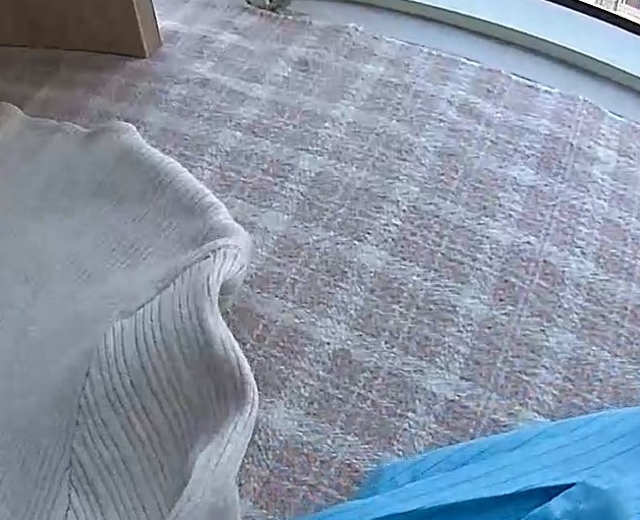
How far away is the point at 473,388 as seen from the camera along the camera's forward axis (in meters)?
0.247

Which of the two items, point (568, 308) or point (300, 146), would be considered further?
point (300, 146)

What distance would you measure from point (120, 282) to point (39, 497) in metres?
0.111

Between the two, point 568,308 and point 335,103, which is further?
point 335,103

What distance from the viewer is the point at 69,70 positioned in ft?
1.348

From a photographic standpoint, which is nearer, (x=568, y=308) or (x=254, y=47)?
(x=568, y=308)

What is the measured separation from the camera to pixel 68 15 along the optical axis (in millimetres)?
389

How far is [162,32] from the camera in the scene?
0.423 meters

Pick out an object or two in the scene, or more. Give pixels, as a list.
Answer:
- window sill (559, 30)

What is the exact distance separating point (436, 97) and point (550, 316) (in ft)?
0.518

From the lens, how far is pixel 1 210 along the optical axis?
33.2 cm

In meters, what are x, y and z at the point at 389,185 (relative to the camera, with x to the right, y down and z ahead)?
(0.037, -0.040, 0.317)

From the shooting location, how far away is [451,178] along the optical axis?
318 millimetres

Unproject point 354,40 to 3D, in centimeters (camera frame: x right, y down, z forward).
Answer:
(2.5, -15.3, 39.7)

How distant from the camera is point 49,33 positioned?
40.7cm

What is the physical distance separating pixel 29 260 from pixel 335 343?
0.173 metres

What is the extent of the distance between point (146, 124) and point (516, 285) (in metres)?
0.236

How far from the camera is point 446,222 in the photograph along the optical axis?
30.0 cm
